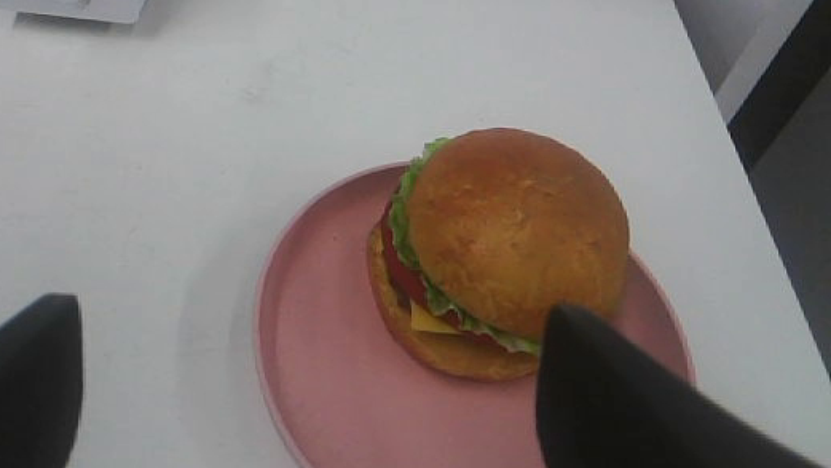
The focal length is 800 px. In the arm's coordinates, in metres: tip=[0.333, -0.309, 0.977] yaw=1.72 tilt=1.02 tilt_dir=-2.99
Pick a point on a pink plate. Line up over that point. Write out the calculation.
Pink plate: pixel (353, 409)
Spot straight below the gripper: below the picture
Gap right in the picture ≈ 0.020 m
Gap up in the picture ≈ 0.078 m
Picture right, in the arm's axes = (cos(yaw), sin(yaw)) = (cos(1.72), sin(1.72)) = (-0.149, 0.989)
Picture up, in the arm's axes = (-sin(yaw), cos(yaw)) = (-0.989, -0.149)
Move = gap right · picture right + gap up · picture up = 0.020 · (-0.149, 0.989) + 0.078 · (-0.989, -0.149) = (-0.080, 0.008) m
Target = tip + move = (0.333, -0.309) + (-0.080, 0.008) = (0.253, -0.301) m
Distance to move = √((-0.080)² + 0.008²) = 0.080 m
Already lined up (within 0.02 m)? 0.080 ≥ 0.02, so no
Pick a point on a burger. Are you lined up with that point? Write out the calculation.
Burger: pixel (506, 249)
Spot straight below the gripper: below the picture
Gap right in the picture ≈ 0.079 m
Gap up in the picture ≈ 0.117 m
Picture right, in the arm's axes = (cos(yaw), sin(yaw)) = (cos(1.72), sin(1.72)) = (-0.149, 0.989)
Picture up, in the arm's axes = (-sin(yaw), cos(yaw)) = (-0.989, -0.149)
Move = gap right · picture right + gap up · picture up = 0.079 · (-0.149, 0.989) + 0.117 · (-0.989, -0.149) = (-0.127, 0.061) m
Target = tip + move = (0.333, -0.309) + (-0.127, 0.061) = (0.206, -0.248) m
Distance to move = √((-0.127)² + 0.061²) = 0.141 m
Lined up (within 0.02 m)? 0.141 ≥ 0.02, so no
